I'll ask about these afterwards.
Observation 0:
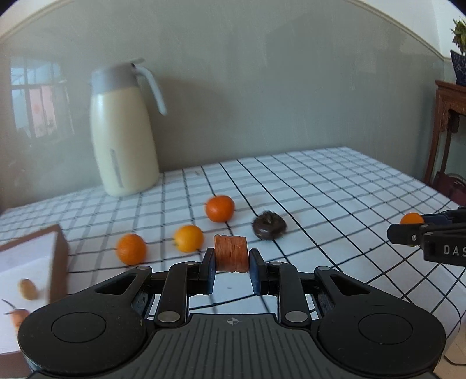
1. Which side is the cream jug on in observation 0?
left
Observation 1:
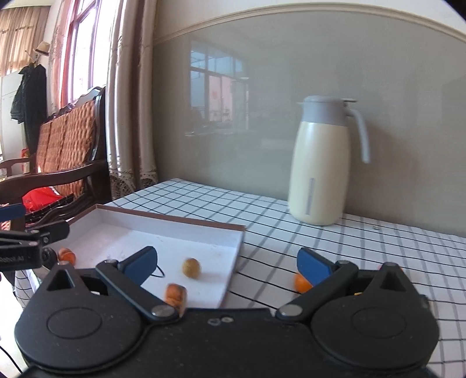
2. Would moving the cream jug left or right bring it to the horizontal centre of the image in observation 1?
left
